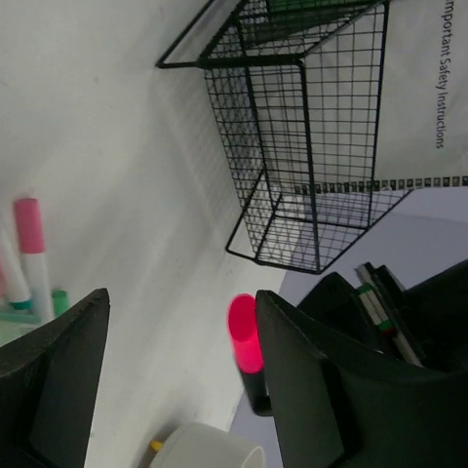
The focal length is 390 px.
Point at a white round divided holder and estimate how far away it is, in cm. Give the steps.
Position in the image: (197, 446)
Endpoints: (164, 445), (256, 445)
Apparent size = 256 - 164 = 92 px
Physical size: about 9.2 cm
Distance from the camera = focal length * physical size / apparent size = 390 * 9.2 / 92 = 39.0 cm
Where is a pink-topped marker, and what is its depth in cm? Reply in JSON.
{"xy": [250, 336], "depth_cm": 18.0}
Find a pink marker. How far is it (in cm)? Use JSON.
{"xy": [26, 207], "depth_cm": 21.3}
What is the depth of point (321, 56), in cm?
33.0
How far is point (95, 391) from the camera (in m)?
0.125
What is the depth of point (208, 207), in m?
0.419
